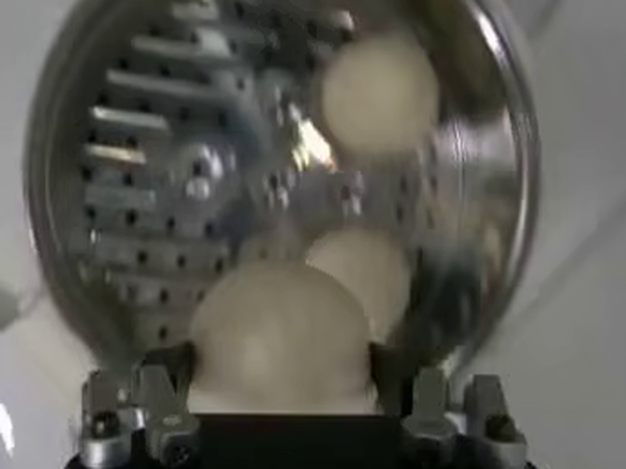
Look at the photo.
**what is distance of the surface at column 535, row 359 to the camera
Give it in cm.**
The camera is 59.3 cm from the surface at column 535, row 359.

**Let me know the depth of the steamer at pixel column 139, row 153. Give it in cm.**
About 36.3 cm.

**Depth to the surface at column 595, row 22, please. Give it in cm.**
Somewhere near 65.6 cm.

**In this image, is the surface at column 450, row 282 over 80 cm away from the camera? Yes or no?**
no

